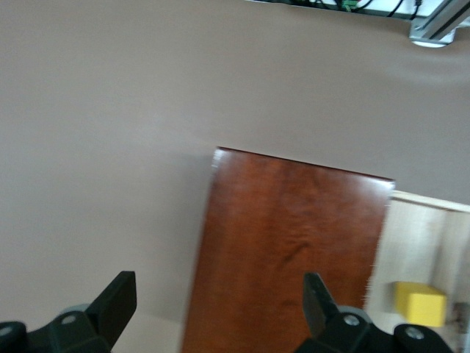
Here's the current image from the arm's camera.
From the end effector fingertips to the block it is 40.2 cm.
